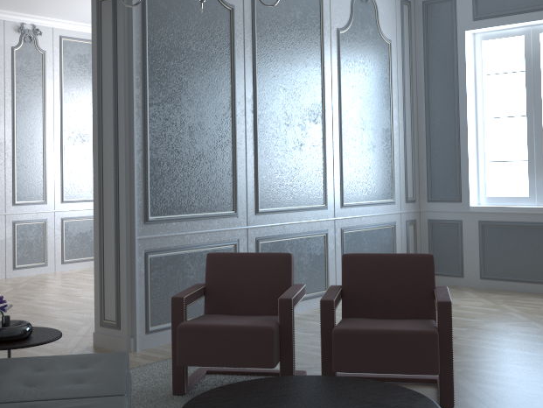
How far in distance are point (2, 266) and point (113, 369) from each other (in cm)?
571

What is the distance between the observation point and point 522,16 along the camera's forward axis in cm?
644

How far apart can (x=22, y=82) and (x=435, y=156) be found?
14.2ft

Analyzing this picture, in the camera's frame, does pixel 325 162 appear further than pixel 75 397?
Yes

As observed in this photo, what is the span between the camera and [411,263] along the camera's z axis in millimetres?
3793

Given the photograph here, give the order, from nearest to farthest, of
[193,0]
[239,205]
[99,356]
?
[99,356]
[193,0]
[239,205]

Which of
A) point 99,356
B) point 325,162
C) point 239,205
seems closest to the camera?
point 99,356

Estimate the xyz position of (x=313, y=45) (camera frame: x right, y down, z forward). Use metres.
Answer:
(0.32, -1.22, 5.91)

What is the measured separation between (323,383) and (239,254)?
1.16 meters

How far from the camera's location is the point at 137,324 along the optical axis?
4623 millimetres

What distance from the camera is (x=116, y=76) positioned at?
457 centimetres

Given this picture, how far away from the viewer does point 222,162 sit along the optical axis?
5.16 m

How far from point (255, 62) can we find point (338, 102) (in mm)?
1035

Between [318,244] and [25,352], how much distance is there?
2323 millimetres

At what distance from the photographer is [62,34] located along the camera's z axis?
8.43 metres

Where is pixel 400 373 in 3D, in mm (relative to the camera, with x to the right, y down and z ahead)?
(537, 704, 3308)

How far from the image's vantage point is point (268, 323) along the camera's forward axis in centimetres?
351

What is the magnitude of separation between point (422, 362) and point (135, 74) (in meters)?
2.40

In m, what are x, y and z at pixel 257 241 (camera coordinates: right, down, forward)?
(-0.10, 0.26, 5.43)

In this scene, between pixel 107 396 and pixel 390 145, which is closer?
pixel 107 396

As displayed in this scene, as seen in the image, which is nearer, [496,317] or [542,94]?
[496,317]

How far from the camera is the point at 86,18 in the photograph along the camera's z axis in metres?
8.31

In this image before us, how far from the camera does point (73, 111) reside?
8568mm
